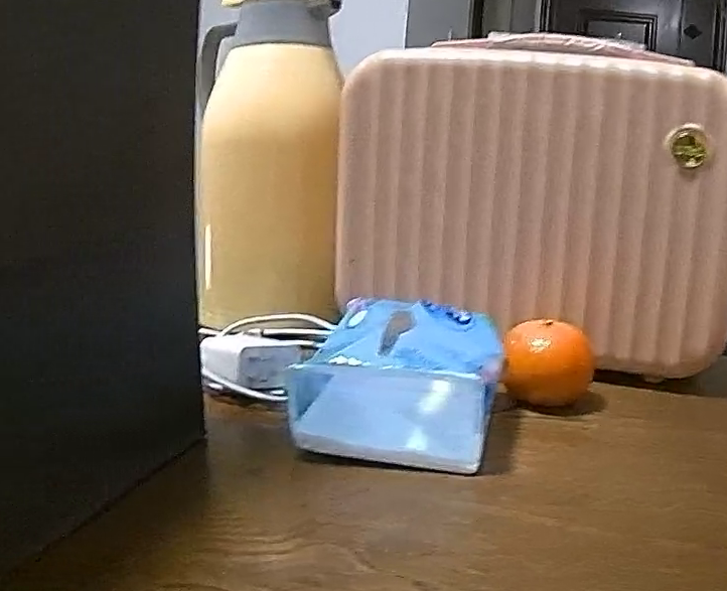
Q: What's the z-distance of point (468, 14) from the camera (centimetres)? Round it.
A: 336 centimetres
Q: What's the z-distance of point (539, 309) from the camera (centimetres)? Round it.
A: 54 centimetres
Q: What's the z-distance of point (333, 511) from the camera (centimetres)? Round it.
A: 35 centimetres
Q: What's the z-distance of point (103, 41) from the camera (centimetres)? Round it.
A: 31 centimetres
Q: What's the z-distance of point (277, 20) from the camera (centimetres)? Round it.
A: 61 centimetres
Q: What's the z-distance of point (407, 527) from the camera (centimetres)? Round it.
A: 33 centimetres
